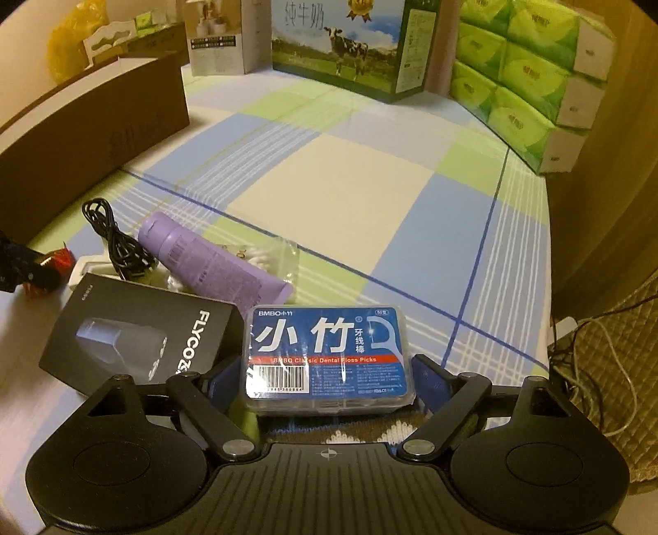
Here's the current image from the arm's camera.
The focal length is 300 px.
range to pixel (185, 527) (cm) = 3
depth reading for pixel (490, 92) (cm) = 37
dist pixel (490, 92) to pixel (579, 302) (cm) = 58
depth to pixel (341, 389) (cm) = 12
